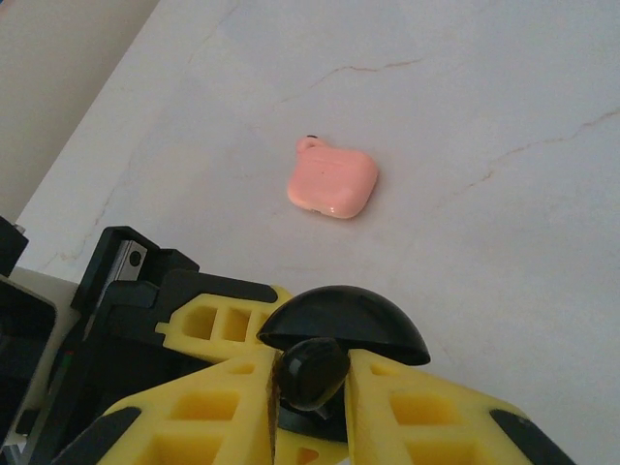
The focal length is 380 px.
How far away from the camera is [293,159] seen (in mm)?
292

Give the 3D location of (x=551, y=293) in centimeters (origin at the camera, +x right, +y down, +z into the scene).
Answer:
(11.2, 2.8, 17.4)

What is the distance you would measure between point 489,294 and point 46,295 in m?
0.186

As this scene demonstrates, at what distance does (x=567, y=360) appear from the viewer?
16.1 cm

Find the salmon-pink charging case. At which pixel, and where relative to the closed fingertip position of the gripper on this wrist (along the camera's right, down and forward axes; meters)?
(331, 178), offset (0.013, -0.067, 0.145)

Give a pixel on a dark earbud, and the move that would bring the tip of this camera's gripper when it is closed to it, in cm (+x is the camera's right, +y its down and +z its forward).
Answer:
(310, 368), offset (-0.1, -0.6, -1.6)

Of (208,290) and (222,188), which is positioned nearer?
(208,290)

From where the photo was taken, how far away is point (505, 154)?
209mm

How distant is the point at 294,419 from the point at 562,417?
12.1 cm

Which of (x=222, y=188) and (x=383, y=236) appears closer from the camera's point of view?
(x=383, y=236)

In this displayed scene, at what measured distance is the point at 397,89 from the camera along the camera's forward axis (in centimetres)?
26.6

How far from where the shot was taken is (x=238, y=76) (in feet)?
1.228

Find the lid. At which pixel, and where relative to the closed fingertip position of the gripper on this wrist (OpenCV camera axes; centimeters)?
[344, 325], offset (0.8, -1.1, 0.1)

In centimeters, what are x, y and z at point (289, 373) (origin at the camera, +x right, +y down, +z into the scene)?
(-0.4, 2.9, 7.8)

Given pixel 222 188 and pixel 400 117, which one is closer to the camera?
pixel 400 117

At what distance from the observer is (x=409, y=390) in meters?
0.070

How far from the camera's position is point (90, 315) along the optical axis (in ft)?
0.439

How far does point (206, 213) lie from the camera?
0.318m

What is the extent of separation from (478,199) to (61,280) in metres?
0.197

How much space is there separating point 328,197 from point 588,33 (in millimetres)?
172
